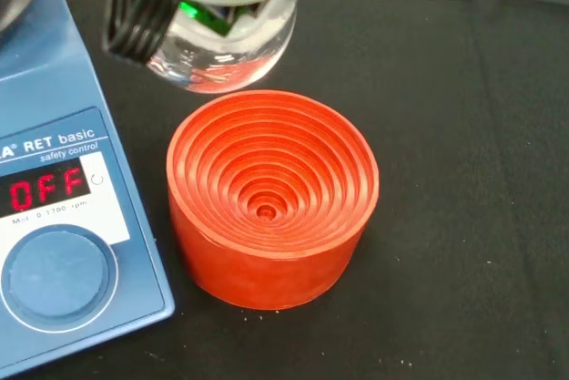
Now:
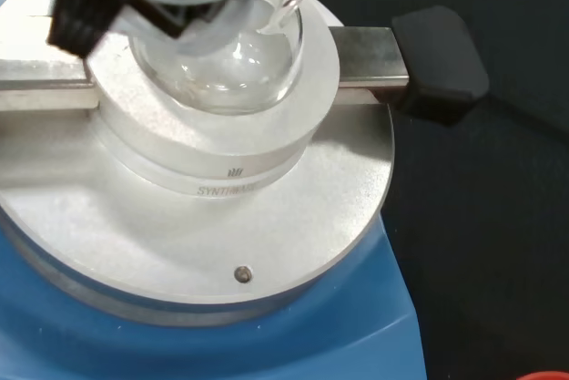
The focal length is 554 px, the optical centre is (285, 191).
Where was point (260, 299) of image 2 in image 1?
out of view
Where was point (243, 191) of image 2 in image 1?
out of view
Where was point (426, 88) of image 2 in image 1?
out of view
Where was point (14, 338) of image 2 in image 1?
out of view
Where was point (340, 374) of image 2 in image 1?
[13, 100]
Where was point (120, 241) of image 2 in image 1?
out of view
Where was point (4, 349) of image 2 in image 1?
out of view
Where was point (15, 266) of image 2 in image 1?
out of view
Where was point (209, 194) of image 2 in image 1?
out of view
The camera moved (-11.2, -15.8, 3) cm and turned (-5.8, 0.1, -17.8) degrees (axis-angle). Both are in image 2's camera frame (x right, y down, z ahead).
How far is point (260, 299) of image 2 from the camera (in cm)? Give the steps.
Same point in image 1: out of view, so can't triangulate
Depth by eye ≈ 17.0 cm
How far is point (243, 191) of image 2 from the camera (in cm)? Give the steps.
Same point in image 1: out of view, so can't triangulate
Depth by eye ≈ 17.8 cm
